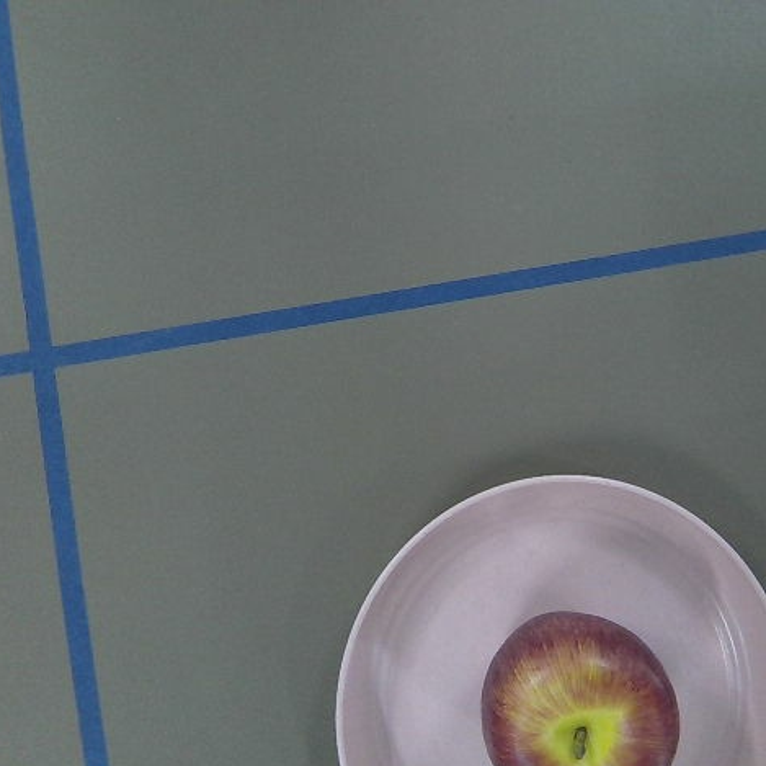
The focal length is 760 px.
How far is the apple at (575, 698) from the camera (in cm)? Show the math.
True size ≈ 7.4 cm
Edges: (482, 698), (675, 698)
Size in the image = 675 − 482 = 193 px
Distance from the camera = focal length × true size / size in the image = 760 × 7.4 / 193 = 29.1 cm
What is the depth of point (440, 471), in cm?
36.0
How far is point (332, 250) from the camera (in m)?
0.367
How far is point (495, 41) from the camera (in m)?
0.382
